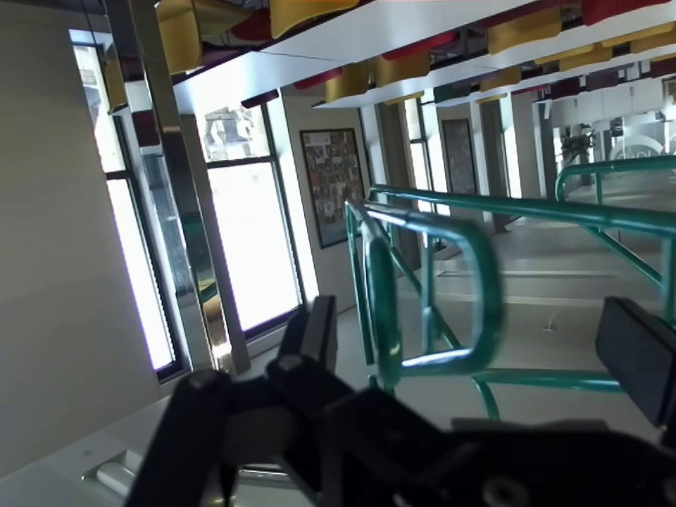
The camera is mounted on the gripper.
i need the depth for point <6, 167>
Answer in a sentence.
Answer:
The estimated depth of point <6, 167> from the camera is 301.7 cm.
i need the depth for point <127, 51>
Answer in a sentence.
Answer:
The estimated depth of point <127, 51> from the camera is 36.3 cm.
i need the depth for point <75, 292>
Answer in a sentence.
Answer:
The estimated depth of point <75, 292> from the camera is 331.0 cm.
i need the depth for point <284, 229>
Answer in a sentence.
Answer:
The estimated depth of point <284, 229> from the camera is 498.8 cm.
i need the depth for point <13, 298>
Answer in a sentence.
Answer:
The estimated depth of point <13, 298> from the camera is 306.9 cm.
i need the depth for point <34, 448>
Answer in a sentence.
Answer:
The estimated depth of point <34, 448> from the camera is 318.1 cm.
